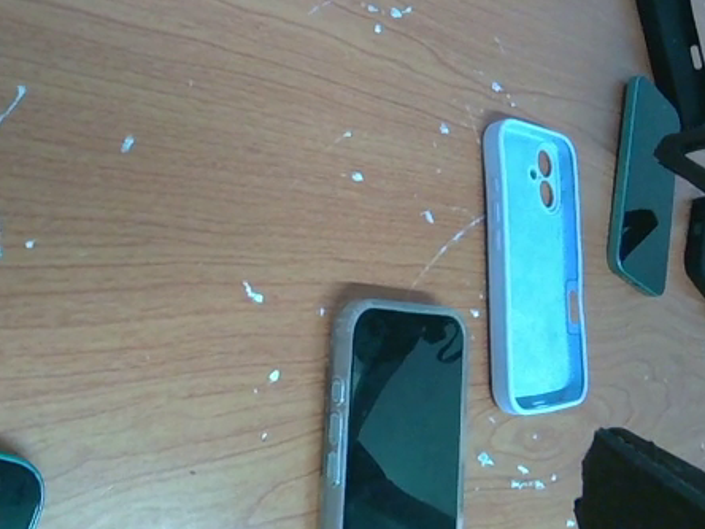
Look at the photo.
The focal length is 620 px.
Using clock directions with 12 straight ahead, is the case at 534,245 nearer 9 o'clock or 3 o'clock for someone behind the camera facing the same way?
3 o'clock

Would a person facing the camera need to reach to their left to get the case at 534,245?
yes

